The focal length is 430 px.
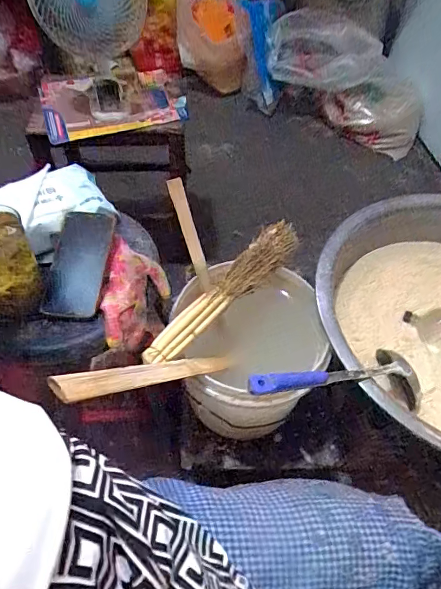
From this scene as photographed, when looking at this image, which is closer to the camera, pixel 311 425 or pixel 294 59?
pixel 311 425

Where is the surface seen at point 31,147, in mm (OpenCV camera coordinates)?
(-423, -328, 954)

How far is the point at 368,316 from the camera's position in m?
0.783

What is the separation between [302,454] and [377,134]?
4.261 feet

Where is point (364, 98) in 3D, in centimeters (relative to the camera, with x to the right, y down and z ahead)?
(54.3, -73.8, 160.8)

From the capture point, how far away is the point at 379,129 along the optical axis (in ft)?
5.261

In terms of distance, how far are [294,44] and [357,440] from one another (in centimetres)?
140.0

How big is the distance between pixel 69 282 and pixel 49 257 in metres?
0.051

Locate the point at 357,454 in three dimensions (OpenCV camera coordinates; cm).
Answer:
(25.5, 29.7, 79.1)

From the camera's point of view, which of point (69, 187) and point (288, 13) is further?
point (288, 13)

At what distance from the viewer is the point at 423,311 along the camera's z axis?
0.799 metres

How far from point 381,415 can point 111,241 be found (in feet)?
1.810

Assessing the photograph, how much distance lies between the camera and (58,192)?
62.9 centimetres

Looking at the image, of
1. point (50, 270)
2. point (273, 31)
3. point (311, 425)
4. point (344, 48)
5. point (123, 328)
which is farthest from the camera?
point (344, 48)

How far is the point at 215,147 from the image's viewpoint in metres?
1.780

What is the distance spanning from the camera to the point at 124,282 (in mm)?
601

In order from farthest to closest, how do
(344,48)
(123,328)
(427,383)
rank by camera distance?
(344,48), (427,383), (123,328)

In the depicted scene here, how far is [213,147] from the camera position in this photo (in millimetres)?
1770

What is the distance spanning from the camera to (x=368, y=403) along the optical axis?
766 mm

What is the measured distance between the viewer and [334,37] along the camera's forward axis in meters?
1.618

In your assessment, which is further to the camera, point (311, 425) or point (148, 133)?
point (148, 133)

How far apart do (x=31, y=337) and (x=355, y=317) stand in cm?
54.2

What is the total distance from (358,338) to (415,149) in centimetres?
112.9
